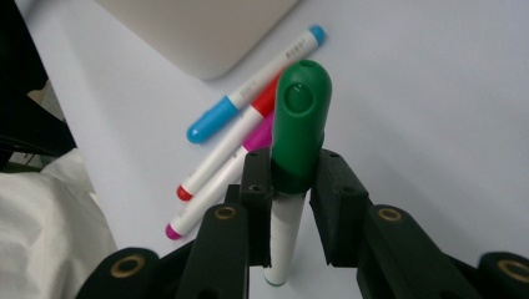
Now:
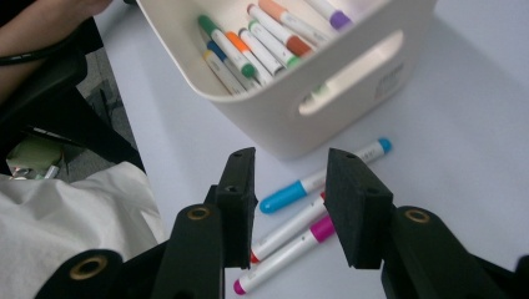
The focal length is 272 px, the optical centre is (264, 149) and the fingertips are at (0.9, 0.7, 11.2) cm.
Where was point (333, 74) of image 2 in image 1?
out of view
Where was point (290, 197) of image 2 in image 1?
[219, 117]
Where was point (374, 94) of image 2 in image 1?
out of view
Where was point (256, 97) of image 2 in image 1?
out of view
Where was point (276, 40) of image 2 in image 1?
out of view
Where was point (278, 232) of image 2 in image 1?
[209, 157]
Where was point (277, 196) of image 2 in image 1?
[205, 118]
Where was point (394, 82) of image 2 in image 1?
out of view
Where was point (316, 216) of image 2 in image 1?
[249, 128]
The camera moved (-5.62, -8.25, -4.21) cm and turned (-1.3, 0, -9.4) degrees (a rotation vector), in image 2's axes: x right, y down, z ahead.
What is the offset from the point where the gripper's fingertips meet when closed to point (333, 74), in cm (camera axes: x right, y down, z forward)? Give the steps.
In image 1: out of view, so can't triangulate
Depth by eye ≈ 16.8 cm
Right of the camera = (x − centre x) × depth / focal length = (333 − 264) × 16.8 / 272 = 4.3 cm
Down from the camera = (y − centre y) × depth / focal length = (74 − 149) × 16.8 / 272 = -4.6 cm
Offset = (right, down, depth) − fingertips = (4.3, -4.6, 16.8) − (0.9, 0.7, 11.2) = (3.4, -5.3, 5.6) cm
Would closing now pinch that exact spot? no
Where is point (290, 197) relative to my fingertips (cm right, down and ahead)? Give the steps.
In image 1: (219, 117)
Lens distortion: small
Without the rotation = (219, 117) rotated by (1.3, 0, 9.4) degrees = (225, 104)
Parallax in y = 104 − 197 = -93 px
Pixels from centre = 104 − 149 = -45 px
Depth = (focal length × move down − pixels from centre × move ahead) / parallax = (272 × (-8.25) − (-45) × (-4.21)) / (-93) = (-2244 − 189.45) / (-93) = -2433.45 / (-93) = 26.2 cm
Right of the camera = (x − centre x) × depth / focal length = (290 − 264) × 26.2 / 272 = 2.5 cm
Down from the camera = (y − centre y) × depth / focal length = (197 − 149) × 26.2 / 272 = 4.6 cm
Offset = (right, down, depth) − fingertips = (2.5, 4.6, 26.2) − (0.9, 0.7, 11.2) = (1.6, 3.9, 15.0) cm
Would closing now pinch that exact spot? no
